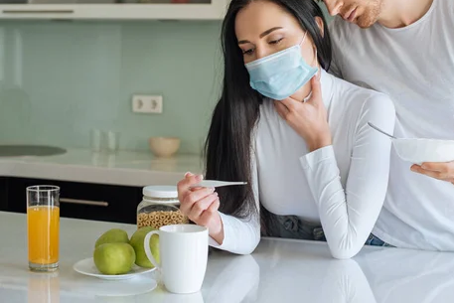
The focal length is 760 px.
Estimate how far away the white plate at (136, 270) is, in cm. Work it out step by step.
Opposite edges: (77, 261), (149, 272)
Actual size ≈ 13.1 cm
Size in the image = √((149 − 77)² + (272 − 261)²) = 73 px
Distance = focal length × actual size / size in the image = 760 × 13.1 / 73 = 136.4 cm
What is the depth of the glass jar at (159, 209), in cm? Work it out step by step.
Opposite edges: (136, 219), (188, 220)
Actual size ≈ 10.2 cm
Size in the image = √((188 − 136)² + (220 − 219)²) = 52 px
Distance = focal length × actual size / size in the image = 760 × 10.2 / 52 = 149.1 cm
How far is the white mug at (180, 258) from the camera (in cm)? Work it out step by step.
Opposite edges: (176, 224), (176, 293)
Actual size ≈ 11.6 cm
Size in the image = 293 − 224 = 69 px
Distance = focal length × actual size / size in the image = 760 × 11.6 / 69 = 127.8 cm
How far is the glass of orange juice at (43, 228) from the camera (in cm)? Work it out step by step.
Opposite edges: (43, 185), (43, 271)
Actual size ≈ 15.6 cm
Size in the image = 271 − 185 = 86 px
Distance = focal length × actual size / size in the image = 760 × 15.6 / 86 = 137.9 cm
